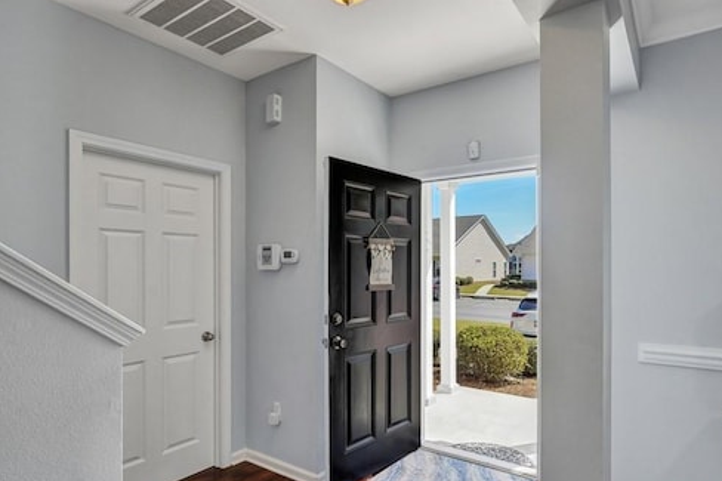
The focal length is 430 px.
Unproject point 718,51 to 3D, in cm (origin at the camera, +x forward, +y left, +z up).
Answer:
(206, -177, 94)

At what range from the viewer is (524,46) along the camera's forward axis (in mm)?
2500

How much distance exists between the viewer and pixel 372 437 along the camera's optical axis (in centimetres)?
270

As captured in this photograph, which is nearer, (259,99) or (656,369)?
(656,369)

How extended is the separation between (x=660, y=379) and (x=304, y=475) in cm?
212

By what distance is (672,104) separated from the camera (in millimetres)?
2161

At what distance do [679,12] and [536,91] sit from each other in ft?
2.55

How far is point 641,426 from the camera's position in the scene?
84.6 inches

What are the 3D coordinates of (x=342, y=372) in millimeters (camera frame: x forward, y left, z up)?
(2542, 101, -782)

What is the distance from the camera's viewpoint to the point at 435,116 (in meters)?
3.08

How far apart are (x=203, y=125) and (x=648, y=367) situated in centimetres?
298

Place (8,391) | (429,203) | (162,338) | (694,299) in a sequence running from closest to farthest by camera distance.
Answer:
(8,391), (694,299), (162,338), (429,203)

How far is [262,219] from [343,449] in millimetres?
1543

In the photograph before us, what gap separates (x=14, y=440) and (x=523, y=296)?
16.6 feet

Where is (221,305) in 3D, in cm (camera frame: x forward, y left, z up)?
(294, 91, -44)

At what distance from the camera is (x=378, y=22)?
7.70ft

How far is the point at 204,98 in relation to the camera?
2919 mm

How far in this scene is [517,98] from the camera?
2.71 m

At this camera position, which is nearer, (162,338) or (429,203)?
(162,338)

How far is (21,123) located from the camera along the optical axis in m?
2.19

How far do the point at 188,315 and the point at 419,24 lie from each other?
2.19 m

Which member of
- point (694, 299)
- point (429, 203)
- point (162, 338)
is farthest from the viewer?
point (429, 203)
